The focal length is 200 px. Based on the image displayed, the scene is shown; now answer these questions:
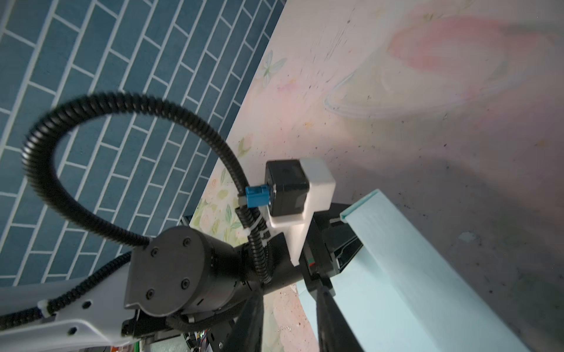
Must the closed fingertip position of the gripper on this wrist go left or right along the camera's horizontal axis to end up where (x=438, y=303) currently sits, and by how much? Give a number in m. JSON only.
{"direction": "right", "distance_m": 0.099}

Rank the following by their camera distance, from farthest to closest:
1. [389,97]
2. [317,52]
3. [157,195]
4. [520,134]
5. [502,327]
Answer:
[157,195] > [317,52] > [389,97] > [520,134] > [502,327]

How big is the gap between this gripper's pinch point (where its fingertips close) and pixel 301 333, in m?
0.26

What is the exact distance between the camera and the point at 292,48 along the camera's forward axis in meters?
0.50

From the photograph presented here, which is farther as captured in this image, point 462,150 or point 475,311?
point 462,150

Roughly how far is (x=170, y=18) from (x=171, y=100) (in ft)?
0.56

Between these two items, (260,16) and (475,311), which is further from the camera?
(260,16)

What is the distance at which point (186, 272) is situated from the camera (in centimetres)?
13.5

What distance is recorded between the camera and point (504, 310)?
0.18 meters

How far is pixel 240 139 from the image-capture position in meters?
0.55

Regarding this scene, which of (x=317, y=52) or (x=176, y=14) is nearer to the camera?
(x=317, y=52)

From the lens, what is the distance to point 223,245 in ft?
0.56

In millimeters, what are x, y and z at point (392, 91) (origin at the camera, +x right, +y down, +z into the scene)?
(160, -132, 302)

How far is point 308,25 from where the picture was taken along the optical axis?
1.569 ft

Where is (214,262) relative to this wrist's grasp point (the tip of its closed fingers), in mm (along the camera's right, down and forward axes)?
(-52, 3, 51)

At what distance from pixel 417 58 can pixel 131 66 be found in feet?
1.90

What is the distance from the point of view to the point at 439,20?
0.933 ft

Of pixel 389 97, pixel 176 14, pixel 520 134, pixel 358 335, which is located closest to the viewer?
pixel 520 134

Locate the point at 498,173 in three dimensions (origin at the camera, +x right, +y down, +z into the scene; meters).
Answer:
(0.219, -0.011, 0.206)

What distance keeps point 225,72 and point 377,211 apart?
595 millimetres

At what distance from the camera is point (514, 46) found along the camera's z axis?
22.4 centimetres

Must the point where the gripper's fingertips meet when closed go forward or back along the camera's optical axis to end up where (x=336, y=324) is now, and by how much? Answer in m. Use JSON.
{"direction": "back", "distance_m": 0.025}

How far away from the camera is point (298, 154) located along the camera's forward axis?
0.39m

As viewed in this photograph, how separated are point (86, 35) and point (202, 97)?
0.24 metres

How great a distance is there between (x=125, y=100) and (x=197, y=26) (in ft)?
1.82

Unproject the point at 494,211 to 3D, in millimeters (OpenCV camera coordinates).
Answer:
(210, 25, 200)

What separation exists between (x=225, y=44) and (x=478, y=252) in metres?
0.68
